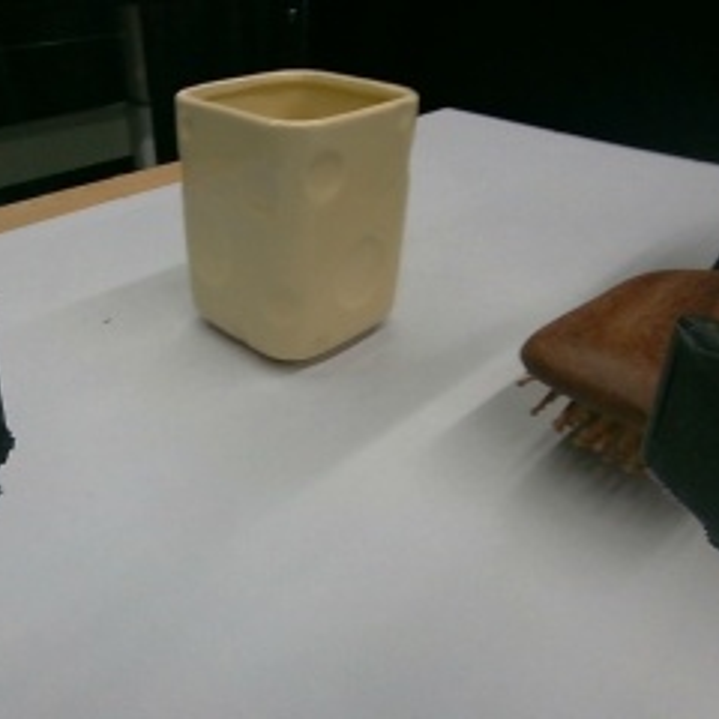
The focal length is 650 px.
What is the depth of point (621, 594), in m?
0.199
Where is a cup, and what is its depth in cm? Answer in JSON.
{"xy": [295, 136], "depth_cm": 23.3}
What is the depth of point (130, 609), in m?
0.192
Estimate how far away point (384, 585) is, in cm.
20.0
